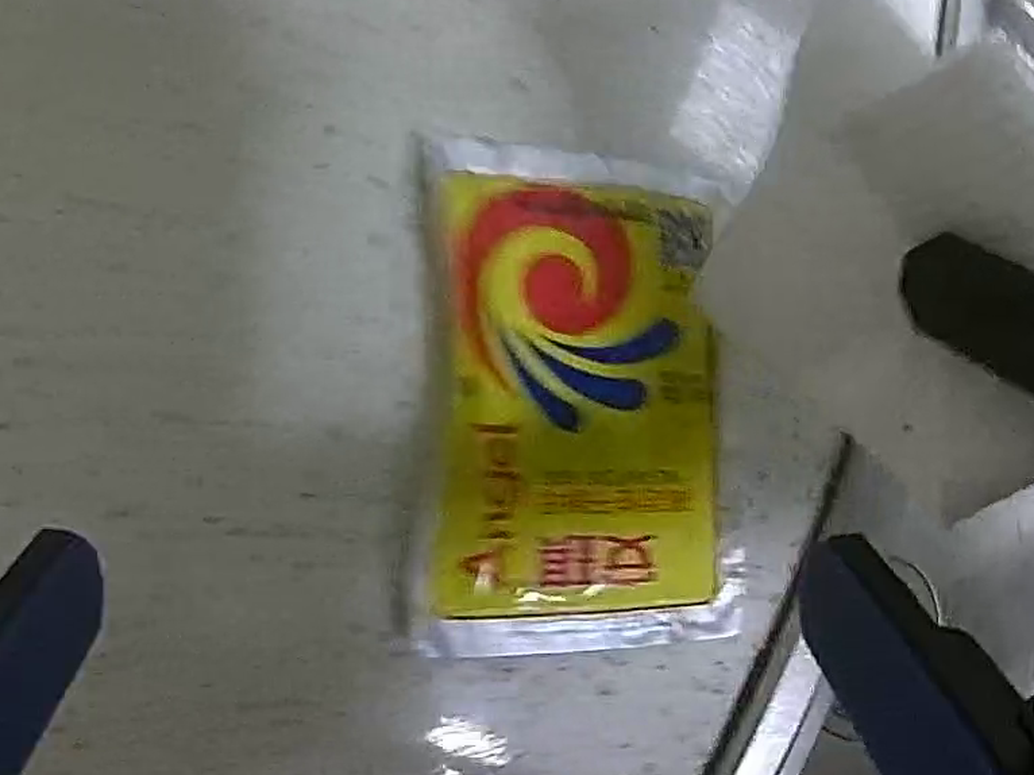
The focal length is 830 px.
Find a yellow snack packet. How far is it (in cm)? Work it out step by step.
Position in the image: (570, 528)
Edge pixels: (575, 155), (575, 650)
Apparent size = 650 - 155 = 495 px
Physical size ≈ 9.4 cm
Depth = focal length · physical size / apparent size = 830 · 9.4 / 495 = 15.8 cm
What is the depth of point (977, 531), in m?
0.17
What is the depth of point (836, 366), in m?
0.15
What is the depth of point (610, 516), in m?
0.15
